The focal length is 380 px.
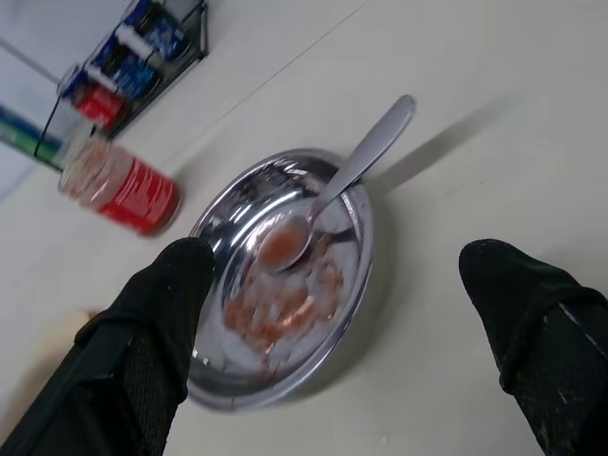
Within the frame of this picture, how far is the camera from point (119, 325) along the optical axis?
0.209 ft

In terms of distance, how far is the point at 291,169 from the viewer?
0.743ft

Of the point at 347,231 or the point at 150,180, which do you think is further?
the point at 150,180

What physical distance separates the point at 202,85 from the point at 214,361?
34.1 centimetres

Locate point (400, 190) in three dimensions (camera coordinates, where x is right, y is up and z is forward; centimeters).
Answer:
(5.1, 1.9, 19.2)

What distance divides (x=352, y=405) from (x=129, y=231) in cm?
29.5

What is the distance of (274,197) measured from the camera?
23.7 cm

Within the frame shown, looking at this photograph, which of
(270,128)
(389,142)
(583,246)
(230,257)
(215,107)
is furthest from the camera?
(215,107)

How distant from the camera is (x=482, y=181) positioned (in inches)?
6.53

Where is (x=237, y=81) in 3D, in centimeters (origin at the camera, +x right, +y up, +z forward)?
(-6.4, 15.0, 38.3)

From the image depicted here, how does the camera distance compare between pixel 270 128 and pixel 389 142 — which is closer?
pixel 389 142

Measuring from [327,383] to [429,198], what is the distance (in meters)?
0.098

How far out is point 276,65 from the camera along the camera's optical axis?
1.142 ft

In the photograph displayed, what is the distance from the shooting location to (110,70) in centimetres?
50.1

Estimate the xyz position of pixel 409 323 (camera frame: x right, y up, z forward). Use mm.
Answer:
(44, -39, 153)

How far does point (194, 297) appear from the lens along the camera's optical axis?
8.6 cm

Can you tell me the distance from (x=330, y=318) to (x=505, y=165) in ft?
0.339

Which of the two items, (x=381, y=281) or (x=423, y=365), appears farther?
(x=381, y=281)

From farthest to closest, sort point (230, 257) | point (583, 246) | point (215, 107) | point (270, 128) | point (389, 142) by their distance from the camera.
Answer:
point (215, 107) > point (270, 128) > point (230, 257) > point (389, 142) > point (583, 246)

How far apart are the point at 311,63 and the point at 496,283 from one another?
0.277m

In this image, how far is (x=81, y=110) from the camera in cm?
53.2

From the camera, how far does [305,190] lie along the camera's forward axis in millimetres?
222

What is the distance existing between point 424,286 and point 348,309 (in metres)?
0.034
